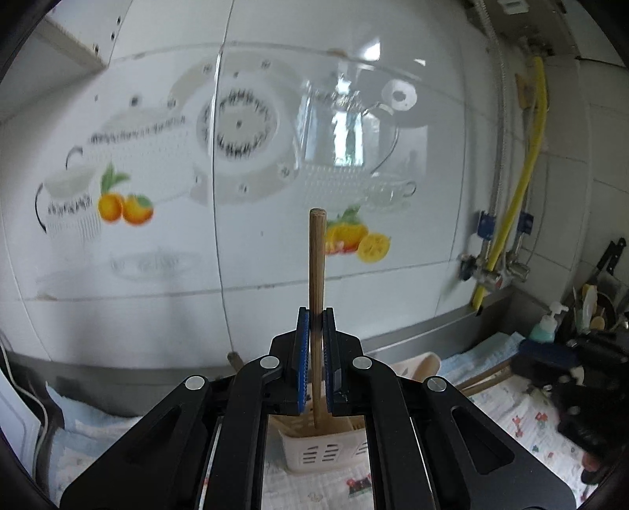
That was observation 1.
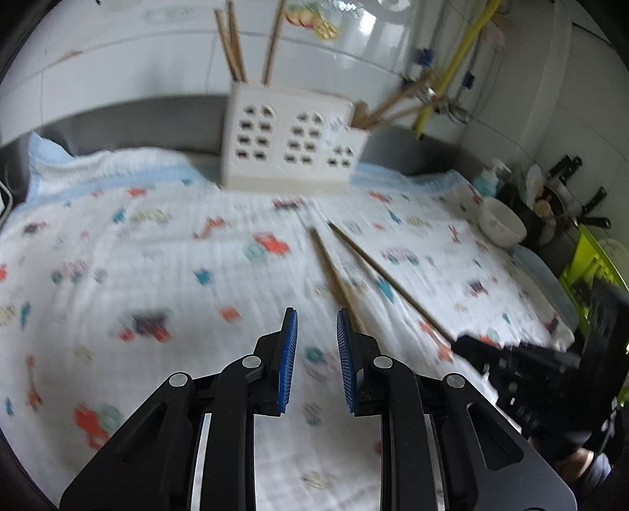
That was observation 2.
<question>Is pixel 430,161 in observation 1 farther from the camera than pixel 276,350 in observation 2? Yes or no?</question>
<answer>Yes</answer>
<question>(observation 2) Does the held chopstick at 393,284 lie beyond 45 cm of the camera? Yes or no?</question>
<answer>No</answer>
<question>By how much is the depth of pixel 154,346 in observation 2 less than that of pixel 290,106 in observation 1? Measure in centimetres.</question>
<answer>6.1</answer>
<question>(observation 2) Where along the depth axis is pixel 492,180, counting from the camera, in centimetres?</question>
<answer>45.0</answer>
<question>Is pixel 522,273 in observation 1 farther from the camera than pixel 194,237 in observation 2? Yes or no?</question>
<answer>Yes</answer>
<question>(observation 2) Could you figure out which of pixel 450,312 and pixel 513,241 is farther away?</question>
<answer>pixel 513,241</answer>
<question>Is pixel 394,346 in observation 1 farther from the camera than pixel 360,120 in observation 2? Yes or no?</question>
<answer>Yes</answer>
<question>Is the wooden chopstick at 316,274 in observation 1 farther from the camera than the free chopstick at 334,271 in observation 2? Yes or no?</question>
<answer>No</answer>
